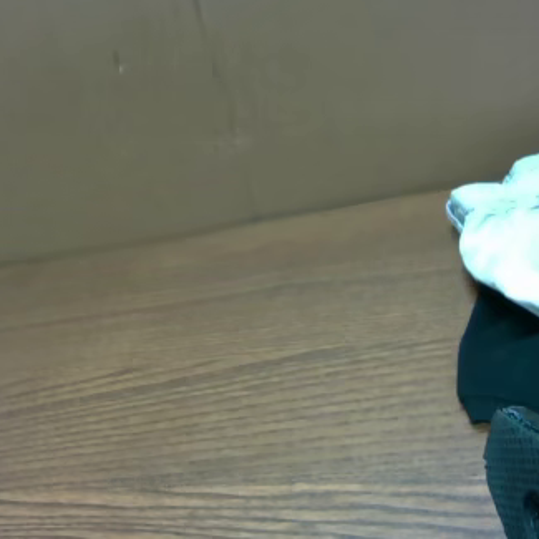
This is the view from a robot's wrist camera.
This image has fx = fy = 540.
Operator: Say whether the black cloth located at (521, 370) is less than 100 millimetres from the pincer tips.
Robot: No
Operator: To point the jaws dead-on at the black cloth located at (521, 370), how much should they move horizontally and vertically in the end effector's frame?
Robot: 169 millimetres to the right, then 132 millimetres down
